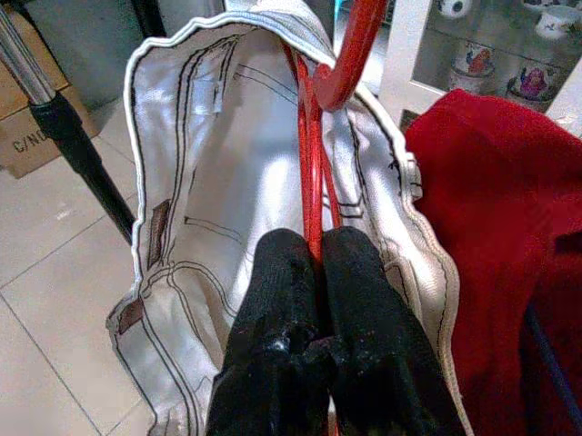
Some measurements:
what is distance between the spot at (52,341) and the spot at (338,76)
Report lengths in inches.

The distance from the spot at (52,341) to the spot at (338,76) is 42.8 in.

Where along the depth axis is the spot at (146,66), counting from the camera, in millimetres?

The spot at (146,66) is at a depth of 135 mm.

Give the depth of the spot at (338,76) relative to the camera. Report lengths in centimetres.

In this image, the depth of the spot at (338,76) is roughly 6.6 cm.

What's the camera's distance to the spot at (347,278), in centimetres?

Seen from the camera, the spot at (347,278) lies at a depth of 7.2 cm.

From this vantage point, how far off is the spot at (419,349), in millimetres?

The distance from the camera to the spot at (419,349) is 61 mm.

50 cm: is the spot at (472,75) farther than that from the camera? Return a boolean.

true

